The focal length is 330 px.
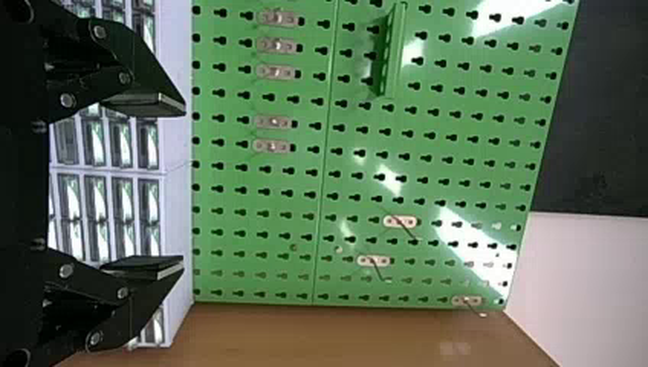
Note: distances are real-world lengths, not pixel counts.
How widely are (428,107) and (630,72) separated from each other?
0.59 meters

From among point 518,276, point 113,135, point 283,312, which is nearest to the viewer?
point 113,135

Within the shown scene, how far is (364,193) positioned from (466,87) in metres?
0.34

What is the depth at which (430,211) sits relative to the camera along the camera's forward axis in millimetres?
831

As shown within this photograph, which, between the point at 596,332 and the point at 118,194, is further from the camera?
the point at 596,332

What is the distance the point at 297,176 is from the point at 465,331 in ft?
1.94

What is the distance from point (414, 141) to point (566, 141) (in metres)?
0.47

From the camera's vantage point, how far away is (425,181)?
0.82 metres

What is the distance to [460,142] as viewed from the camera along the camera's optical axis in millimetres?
790

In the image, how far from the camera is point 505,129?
78.9cm

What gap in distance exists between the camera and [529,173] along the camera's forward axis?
0.82 m

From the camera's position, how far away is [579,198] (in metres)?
0.95

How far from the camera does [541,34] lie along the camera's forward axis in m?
0.74

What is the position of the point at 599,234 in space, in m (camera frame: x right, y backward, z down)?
(0.857, -1.020, 0.151)

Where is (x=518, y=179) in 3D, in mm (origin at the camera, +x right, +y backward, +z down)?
(485, -824, -17)

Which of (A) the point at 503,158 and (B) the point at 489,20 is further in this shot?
(A) the point at 503,158

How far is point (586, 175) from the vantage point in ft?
3.06

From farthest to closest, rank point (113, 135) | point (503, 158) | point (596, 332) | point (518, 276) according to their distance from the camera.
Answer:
point (596, 332) → point (518, 276) → point (503, 158) → point (113, 135)

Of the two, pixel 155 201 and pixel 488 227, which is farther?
pixel 488 227

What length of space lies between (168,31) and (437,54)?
55.3cm

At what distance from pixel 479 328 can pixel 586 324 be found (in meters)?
0.52

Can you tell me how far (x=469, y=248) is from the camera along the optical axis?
0.86m

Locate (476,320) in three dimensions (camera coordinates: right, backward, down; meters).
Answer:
(0.413, -0.899, 0.367)
